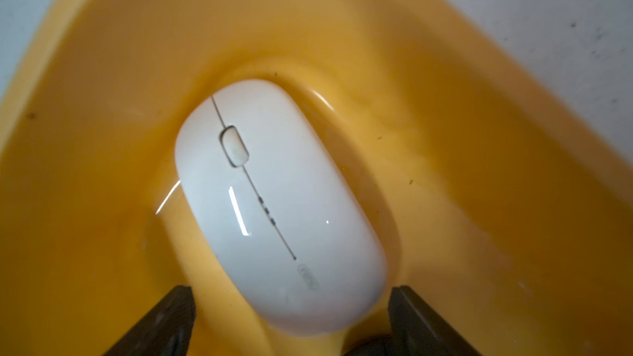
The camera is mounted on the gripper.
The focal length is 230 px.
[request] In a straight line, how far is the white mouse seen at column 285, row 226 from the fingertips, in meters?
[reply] It's 0.033 meters.
